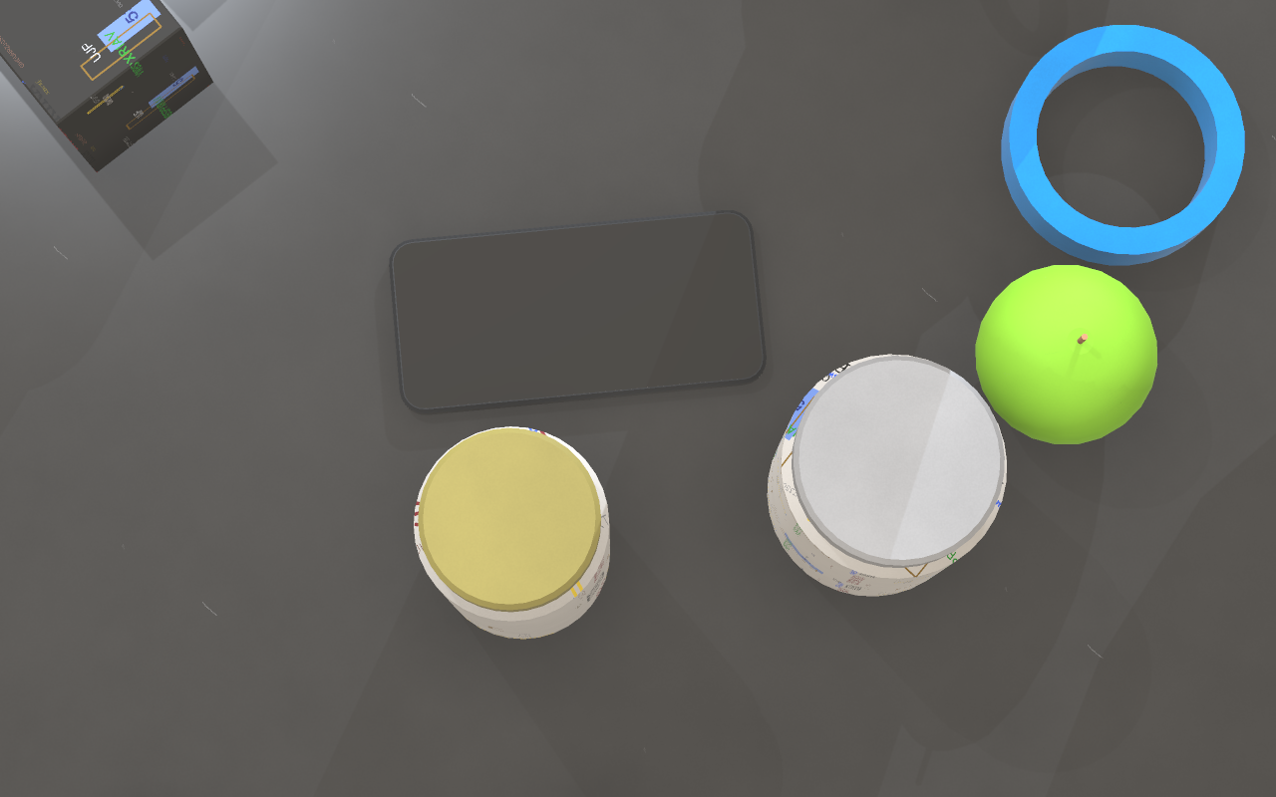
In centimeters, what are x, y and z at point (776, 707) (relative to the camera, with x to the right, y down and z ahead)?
(5.7, 12.8, 110.9)

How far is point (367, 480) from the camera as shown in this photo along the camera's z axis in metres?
1.122

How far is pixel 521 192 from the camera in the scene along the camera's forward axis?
1140 mm

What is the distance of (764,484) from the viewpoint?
1.123 m

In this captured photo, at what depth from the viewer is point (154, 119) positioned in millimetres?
1132

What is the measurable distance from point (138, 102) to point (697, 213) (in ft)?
0.778

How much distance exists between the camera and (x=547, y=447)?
97.6 centimetres

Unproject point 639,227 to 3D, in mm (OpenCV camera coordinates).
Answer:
(1, -72, 1130)

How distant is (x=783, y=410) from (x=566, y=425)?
91 mm

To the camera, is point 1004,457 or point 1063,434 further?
point 1063,434

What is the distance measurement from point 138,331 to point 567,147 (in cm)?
19.8

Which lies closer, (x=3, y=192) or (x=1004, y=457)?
(x=1004, y=457)

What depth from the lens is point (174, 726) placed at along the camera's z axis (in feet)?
3.630

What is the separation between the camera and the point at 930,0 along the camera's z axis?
1153mm

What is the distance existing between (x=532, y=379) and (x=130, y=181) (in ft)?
0.633

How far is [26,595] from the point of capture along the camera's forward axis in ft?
3.654

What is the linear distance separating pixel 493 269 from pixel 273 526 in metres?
0.142

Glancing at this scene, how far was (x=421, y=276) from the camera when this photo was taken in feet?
3.694

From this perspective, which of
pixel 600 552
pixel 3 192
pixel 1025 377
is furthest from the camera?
pixel 3 192

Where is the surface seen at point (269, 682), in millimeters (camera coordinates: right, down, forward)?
(-153, 118, 1109)

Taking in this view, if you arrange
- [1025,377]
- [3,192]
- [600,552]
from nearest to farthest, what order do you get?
[600,552]
[1025,377]
[3,192]

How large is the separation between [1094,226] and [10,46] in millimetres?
448
